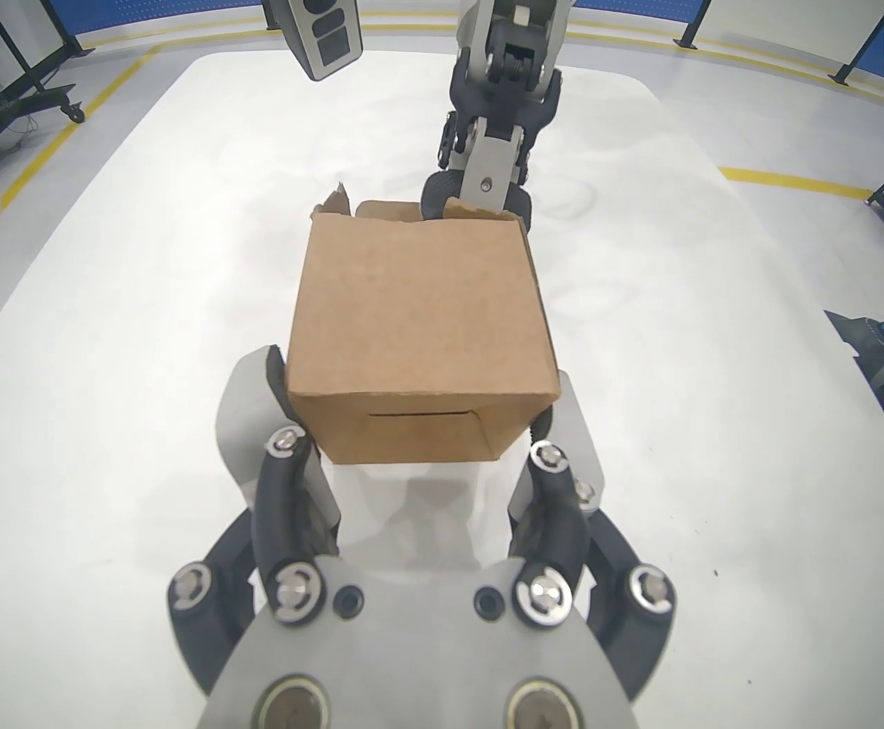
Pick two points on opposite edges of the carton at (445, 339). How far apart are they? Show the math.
Real span ≈ 7.6 cm
Endpoints: (290, 339), (550, 339)
Span in the image = 550 - 290 = 260 px
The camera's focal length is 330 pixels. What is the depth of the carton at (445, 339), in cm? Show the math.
Depth = focal length × real span / span in the image = 330 × 7.6 / 260 = 9.6 cm
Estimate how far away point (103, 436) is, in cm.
16.0
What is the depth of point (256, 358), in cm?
10.3
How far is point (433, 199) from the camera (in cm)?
16.5
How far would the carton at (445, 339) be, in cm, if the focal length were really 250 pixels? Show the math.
Depth = focal length × real span / span in the image = 250 × 7.6 / 260 = 7.3 cm
